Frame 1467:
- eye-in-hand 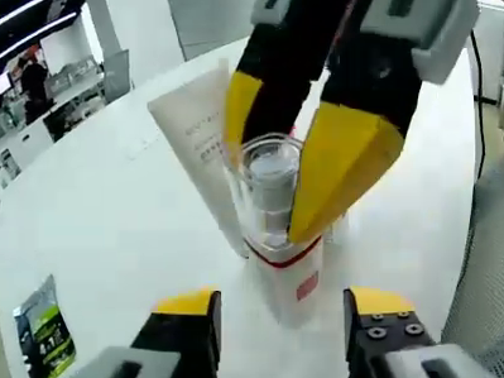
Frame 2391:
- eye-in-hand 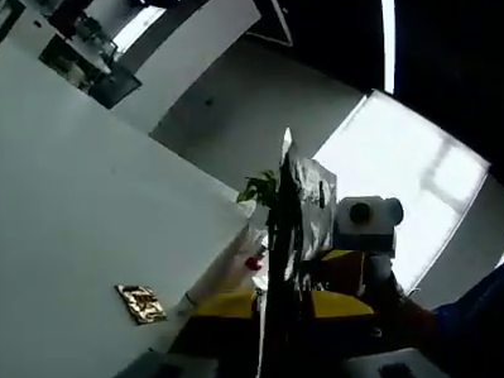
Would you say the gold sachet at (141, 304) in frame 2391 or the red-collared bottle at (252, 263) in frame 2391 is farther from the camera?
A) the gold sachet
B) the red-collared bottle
B
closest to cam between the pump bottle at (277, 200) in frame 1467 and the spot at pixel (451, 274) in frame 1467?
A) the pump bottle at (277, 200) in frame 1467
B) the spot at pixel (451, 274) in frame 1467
A
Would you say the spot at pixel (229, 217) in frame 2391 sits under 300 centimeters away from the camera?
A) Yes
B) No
A
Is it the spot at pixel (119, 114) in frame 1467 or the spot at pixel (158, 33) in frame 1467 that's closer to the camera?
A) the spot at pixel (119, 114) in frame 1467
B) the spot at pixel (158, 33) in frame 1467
A
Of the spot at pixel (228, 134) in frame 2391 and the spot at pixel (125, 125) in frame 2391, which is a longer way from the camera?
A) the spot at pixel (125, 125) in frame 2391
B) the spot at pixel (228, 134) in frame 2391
B
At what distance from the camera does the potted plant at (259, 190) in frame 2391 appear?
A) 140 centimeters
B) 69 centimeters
A
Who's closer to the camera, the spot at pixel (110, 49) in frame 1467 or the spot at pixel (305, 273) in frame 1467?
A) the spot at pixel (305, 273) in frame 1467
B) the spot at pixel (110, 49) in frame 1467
A
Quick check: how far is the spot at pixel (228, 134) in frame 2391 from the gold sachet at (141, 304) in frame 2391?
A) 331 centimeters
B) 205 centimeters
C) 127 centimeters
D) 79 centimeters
A
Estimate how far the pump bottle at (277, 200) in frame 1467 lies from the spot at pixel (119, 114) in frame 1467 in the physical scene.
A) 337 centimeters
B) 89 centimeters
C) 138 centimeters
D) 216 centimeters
B
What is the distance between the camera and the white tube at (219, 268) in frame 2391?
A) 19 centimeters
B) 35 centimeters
B
